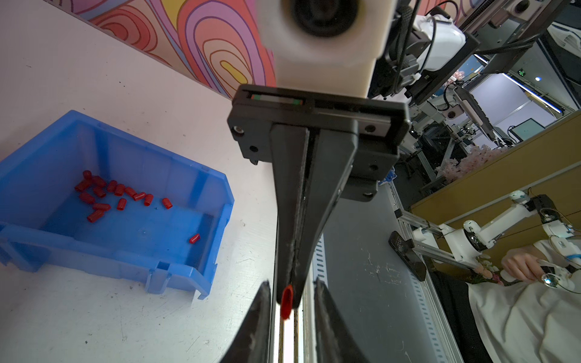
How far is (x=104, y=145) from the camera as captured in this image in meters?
0.286

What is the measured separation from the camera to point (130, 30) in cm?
57.3

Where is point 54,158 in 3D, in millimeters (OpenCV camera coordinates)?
(-293, -23, 250)

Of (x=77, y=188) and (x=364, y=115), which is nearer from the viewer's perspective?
(x=364, y=115)

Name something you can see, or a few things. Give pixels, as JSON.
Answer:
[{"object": "blue bin", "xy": [175, 263]}]

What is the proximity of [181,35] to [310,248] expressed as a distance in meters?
0.713

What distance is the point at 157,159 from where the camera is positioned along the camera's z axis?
11.92 inches

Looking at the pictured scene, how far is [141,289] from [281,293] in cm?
29.9

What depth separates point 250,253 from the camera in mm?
399

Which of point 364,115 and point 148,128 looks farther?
point 148,128

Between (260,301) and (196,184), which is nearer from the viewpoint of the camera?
(260,301)

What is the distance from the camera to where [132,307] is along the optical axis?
272mm

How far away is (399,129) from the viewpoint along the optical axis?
120mm

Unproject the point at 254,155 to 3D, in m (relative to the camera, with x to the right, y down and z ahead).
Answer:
(-0.027, -0.016, 0.150)

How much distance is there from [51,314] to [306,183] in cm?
34.5

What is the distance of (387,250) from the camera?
2.060 ft

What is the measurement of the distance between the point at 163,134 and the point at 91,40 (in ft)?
0.951

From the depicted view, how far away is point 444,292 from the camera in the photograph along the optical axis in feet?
2.451
